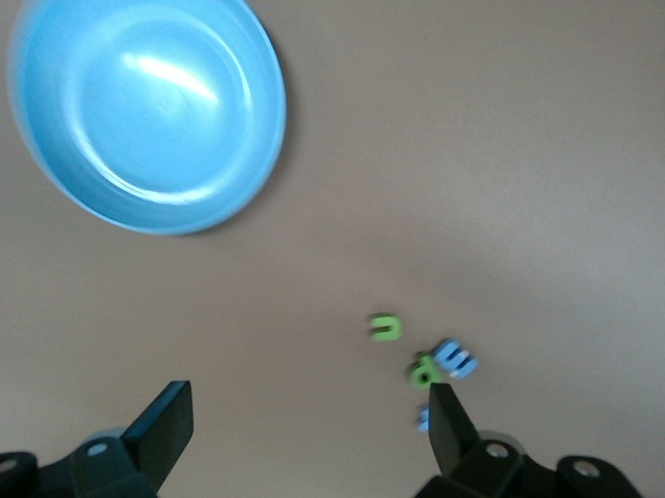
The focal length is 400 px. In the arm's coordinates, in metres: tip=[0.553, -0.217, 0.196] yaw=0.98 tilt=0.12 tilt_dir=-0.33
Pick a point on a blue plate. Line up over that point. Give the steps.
Blue plate: at (149, 103)
Where the gripper would land: (317, 277)
Error right in the picture ≈ -0.131 m
Error up in the picture ≈ 0.152 m
Picture right, in the arm's axes = (cos(yaw), sin(yaw)) = (cos(0.98), sin(0.98)) = (0.557, 0.830)
Picture up, in the arm's axes = (-sin(yaw), cos(yaw)) = (-0.830, 0.557)
Move = error right · picture right + error up · picture up = -0.131 · (0.557, 0.830) + 0.152 · (-0.830, 0.557) = (-0.199, -0.024) m
Goal = tip + move = (0.553, -0.217) + (-0.199, -0.024) = (0.354, -0.241) m
Length of the move = √((-0.199)² + (-0.024)²) = 0.200 m
Lined up already (within 0.02 m)? 0.200 ≥ 0.02, so no
